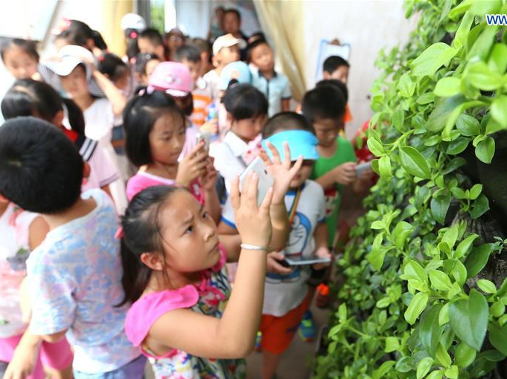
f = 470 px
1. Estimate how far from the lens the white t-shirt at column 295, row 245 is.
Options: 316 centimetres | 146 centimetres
146 centimetres
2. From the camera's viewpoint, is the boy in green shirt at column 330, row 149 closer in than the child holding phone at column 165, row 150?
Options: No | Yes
No
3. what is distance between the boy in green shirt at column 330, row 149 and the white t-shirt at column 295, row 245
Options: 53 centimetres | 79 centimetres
53 centimetres
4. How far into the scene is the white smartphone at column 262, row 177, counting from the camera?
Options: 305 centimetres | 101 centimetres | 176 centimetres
101 centimetres
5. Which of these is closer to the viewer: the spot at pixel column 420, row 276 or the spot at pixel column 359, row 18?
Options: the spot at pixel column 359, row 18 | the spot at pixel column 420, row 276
the spot at pixel column 420, row 276
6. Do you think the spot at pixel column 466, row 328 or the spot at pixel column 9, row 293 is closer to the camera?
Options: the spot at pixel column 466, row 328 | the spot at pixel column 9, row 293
the spot at pixel column 466, row 328
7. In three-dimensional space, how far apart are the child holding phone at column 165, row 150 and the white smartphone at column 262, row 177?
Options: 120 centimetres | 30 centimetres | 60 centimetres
60 centimetres
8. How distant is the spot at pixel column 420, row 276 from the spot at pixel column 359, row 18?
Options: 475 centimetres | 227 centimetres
227 centimetres
